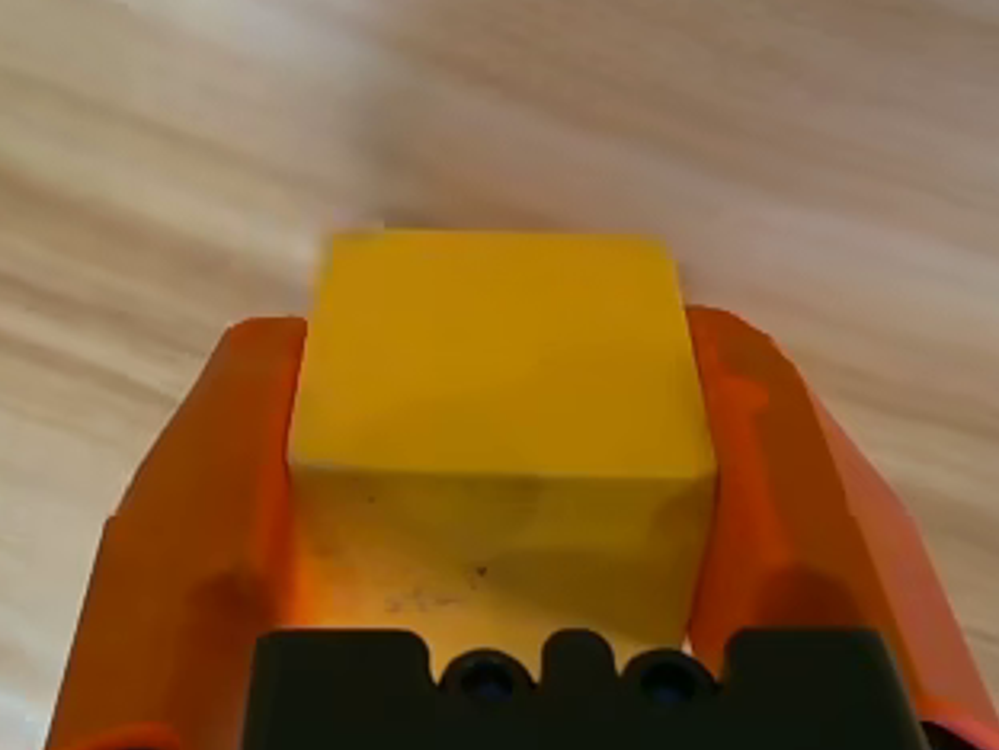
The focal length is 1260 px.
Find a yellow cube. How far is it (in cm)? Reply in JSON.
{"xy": [494, 450], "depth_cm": 12.1}
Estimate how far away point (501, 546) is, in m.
0.124
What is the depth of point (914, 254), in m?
0.164
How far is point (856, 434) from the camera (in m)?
0.182
